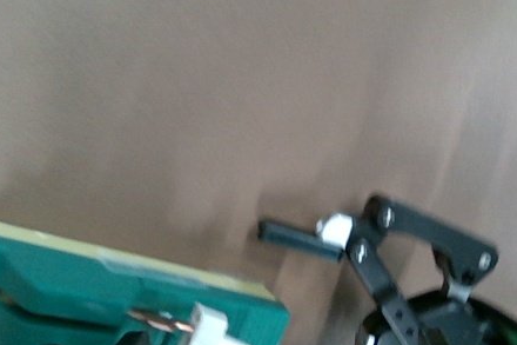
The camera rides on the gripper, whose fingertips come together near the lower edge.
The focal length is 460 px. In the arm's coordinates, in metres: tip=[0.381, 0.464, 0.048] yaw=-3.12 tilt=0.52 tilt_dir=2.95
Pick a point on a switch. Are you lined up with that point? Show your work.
Switch: at (67, 323)
Going straight down, the gripper lands at: (255, 303)
Offset right in the picture ≈ -0.067 m
Offset up in the picture ≈ 0.021 m (measured in the arm's xy plane; from this camera angle, the point appears below the landing spot)
Picture right, in the arm's axes = (cos(yaw), sin(yaw)) = (cos(-3.12), sin(-3.12)) = (-1.000, -0.022)
Picture up, in the arm's axes = (-sin(yaw), cos(yaw)) = (0.022, -1.000)
Move = offset right × picture right + offset up × picture up = -0.067 × (-1.000, -0.022) + 0.021 × (0.022, -1.000) = (0.067, -0.020) m
New position = tip + move = (0.381, 0.464) + (0.067, -0.020) = (0.448, 0.444) m
Length of the move = √(0.067² + (-0.020)²) = 0.070 m
Lined up (within 0.02 m)? 0.070 ≥ 0.02, so no
